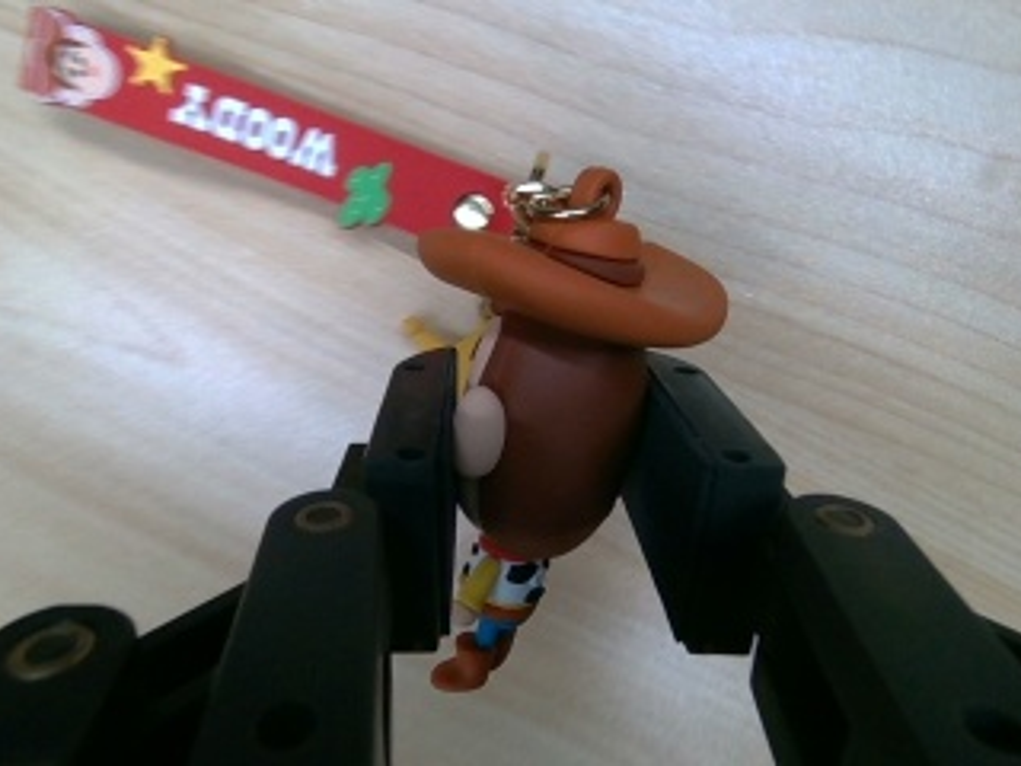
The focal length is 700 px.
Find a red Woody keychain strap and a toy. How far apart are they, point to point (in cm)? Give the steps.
Red Woody keychain strap: at (390, 183), depth ≈ 14.2 cm
Toy: at (598, 295), depth ≈ 7.6 cm
Offset in the image plane ≈ 4.4 cm
Depth offset = 14.2 − 7.6 = 6.6 cm
Straight-line distance = √(offset in the image plane² + depth offset²) = √(4.4² + 6.6²) = 7.9 cm
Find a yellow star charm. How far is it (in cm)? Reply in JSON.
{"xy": [157, 65], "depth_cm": 13.3}
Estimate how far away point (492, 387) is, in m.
0.087
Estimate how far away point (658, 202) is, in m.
0.143
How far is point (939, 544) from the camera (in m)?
0.146
